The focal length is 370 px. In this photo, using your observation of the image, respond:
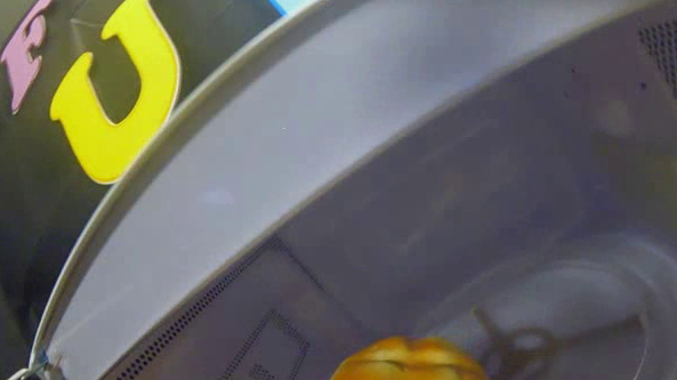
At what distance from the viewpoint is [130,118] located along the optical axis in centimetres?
48.0

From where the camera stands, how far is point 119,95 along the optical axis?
0.483 m

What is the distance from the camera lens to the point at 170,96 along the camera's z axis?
46.1cm

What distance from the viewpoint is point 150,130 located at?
0.475m

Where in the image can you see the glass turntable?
(647, 341)

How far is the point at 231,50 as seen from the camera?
43.7cm

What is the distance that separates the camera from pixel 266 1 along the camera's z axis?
0.417 m
